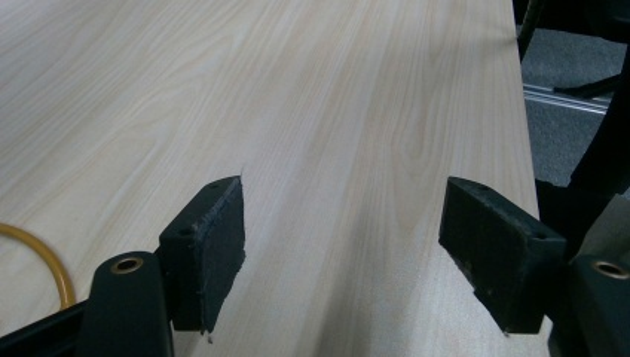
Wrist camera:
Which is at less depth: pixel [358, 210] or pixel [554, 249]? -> Pixel [554, 249]
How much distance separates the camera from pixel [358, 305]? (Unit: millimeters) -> ~150mm
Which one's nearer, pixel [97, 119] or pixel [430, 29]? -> Pixel [97, 119]
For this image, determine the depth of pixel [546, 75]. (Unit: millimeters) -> ~1331mm
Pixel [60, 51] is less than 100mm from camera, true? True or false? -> False
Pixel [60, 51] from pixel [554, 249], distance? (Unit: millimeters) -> ~345mm
